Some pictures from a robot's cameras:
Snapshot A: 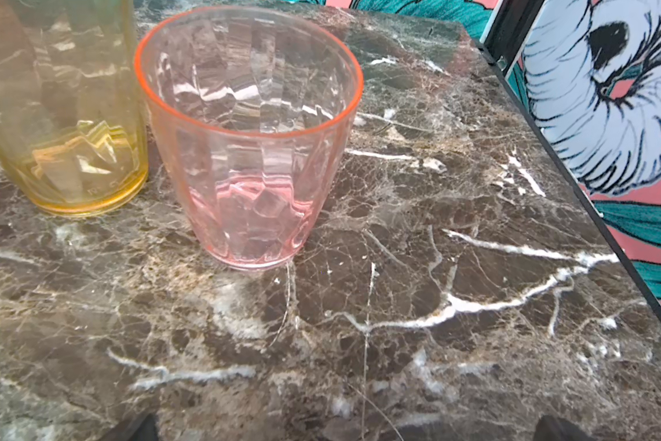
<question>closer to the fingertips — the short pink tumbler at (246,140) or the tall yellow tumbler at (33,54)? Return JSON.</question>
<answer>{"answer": "short pink tumbler"}</answer>
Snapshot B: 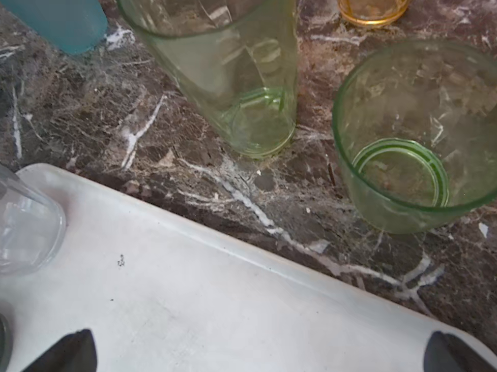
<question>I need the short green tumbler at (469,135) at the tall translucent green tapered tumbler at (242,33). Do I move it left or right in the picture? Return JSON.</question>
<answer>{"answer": "left"}</answer>
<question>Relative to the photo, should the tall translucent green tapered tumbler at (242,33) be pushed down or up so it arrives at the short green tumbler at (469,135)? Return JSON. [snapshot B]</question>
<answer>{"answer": "down"}</answer>
